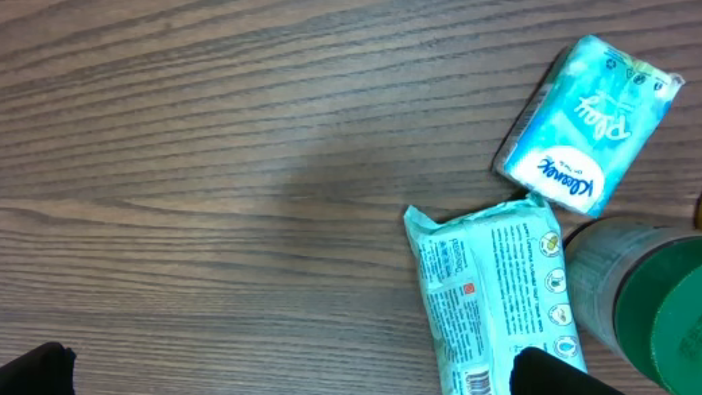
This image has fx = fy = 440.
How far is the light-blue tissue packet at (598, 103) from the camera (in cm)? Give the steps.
True size ≈ 7.5 cm
Opposite edges: (543, 196), (628, 54)
Size in the image = √((628 − 543)² + (196 − 54)²) = 165 px
Depth = focal length × true size ÷ size in the image = 440 × 7.5 ÷ 165 = 20.0 cm
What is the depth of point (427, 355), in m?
0.26
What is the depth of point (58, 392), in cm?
8.9
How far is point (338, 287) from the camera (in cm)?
25.9
